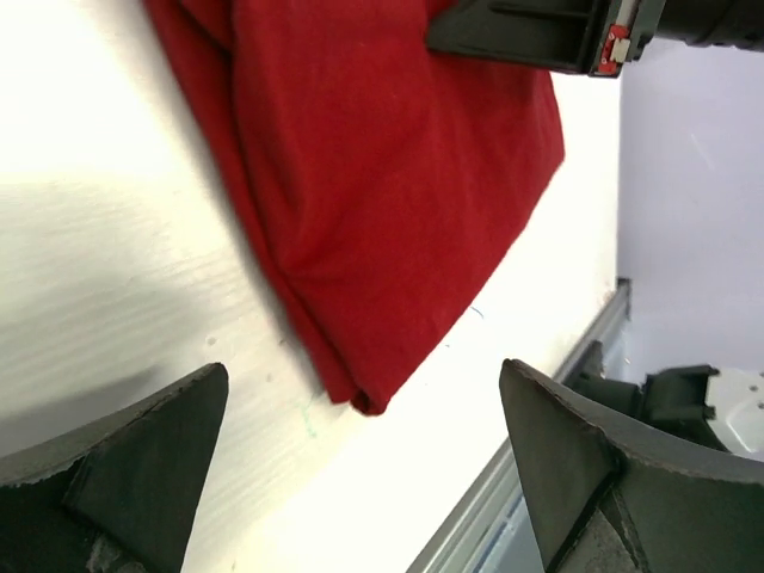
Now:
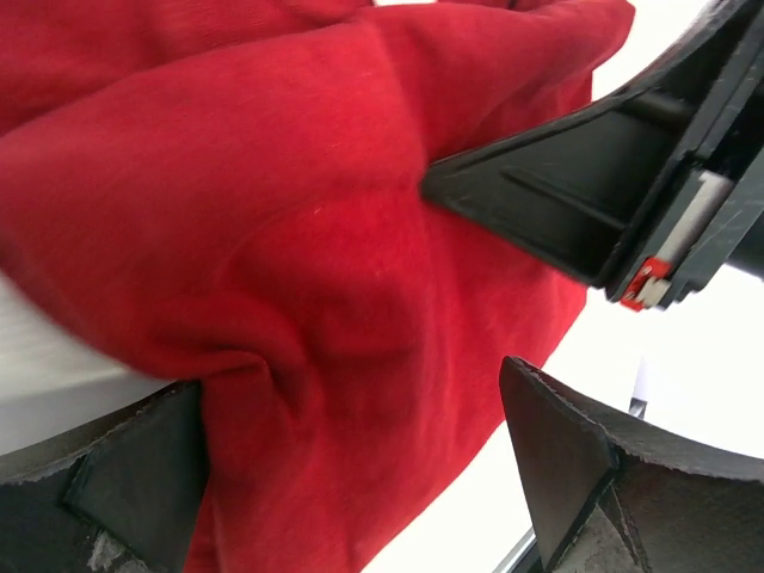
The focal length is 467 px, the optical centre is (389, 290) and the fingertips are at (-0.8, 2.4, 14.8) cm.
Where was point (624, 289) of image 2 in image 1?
[599, 57]
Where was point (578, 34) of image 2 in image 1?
out of view
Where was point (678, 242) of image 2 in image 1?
[629, 8]
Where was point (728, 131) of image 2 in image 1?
out of view
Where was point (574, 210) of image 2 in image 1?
[549, 18]
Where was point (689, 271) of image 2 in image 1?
[641, 25]
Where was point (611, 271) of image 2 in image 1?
[586, 52]
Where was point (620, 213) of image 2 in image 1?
[583, 5]
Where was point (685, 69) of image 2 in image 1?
out of view
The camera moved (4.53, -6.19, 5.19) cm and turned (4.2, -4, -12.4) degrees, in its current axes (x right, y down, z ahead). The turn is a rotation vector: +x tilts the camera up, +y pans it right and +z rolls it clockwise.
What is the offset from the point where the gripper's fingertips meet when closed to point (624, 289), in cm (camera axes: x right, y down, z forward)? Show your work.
Same point in image 1: (599, 57)
Lens distortion: small
Corrected for the turn = (599, 57) rotated by (-4.2, 4, 12.4) degrees = (675, 144)
Parallax in y = 144 - 289 = -145 px
Pixels from centre = 144 - 290 = -146 px
Depth = (focal length * move down - pixels from centre * move ahead) / parallax = (467 * (-6.19) - (-146) * 5.19) / (-145) = (-2890.73 - (-757.74)) / (-145) = -2132.99 / (-145) = 14.7 cm
Right of the camera = (x - centre x) * depth / focal length = (624 - 389) * 14.7 / 467 = 7.4 cm
Down from the camera = (y - centre y) * depth / focal length = (289 - 290) * 14.7 / 467 = 0.0 cm
Offset = (right, down, depth) - fingertips = (7.4, 0.0, 14.7) - (-0.8, 2.4, 14.8) = (8.2, -2.4, -0.1) cm
If I closed now, would that point be between the fingertips? no
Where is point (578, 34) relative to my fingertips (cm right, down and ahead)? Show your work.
Same point in image 1: out of view, so can't triangulate
Depth: about 19.1 cm
Right of the camera = (x - centre x) * depth / focal length = (578 - 389) * 19.1 / 467 = 7.7 cm
Down from the camera = (y - centre y) * depth / focal length = (34 - 290) * 19.1 / 467 = -10.5 cm
Offset = (right, down, depth) - fingertips = (7.7, -10.5, 19.1) - (-0.8, 2.4, 14.8) = (8.5, -12.9, 4.3) cm
If I closed now, would that point be between the fingertips? no
